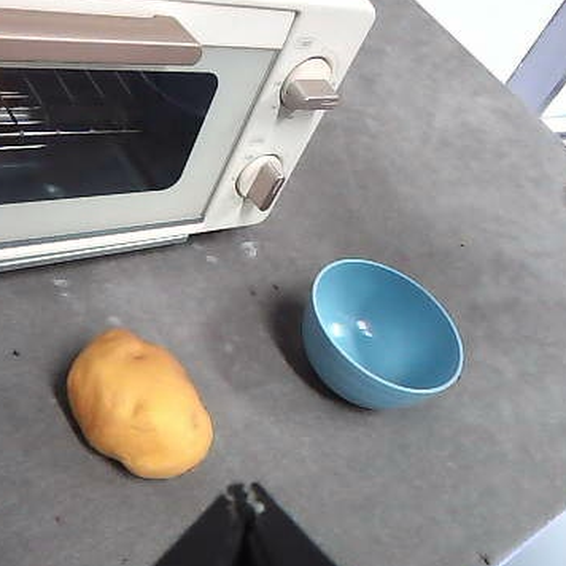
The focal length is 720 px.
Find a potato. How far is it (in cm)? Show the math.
Pixel: (142, 404)
Edge pixels: (94, 337), (177, 476)
Size in pixels = sqrt((177 - 94)^2 + (476 - 337)^2) = 162 px
True size: about 9.4 cm
Depth = focal length * true size / size in pixels = 720 * 9.4 / 162 = 41.8 cm
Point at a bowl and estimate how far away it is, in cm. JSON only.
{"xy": [382, 334], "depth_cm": 56.1}
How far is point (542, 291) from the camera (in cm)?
72.7
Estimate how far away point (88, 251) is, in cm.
48.7
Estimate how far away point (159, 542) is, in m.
0.399
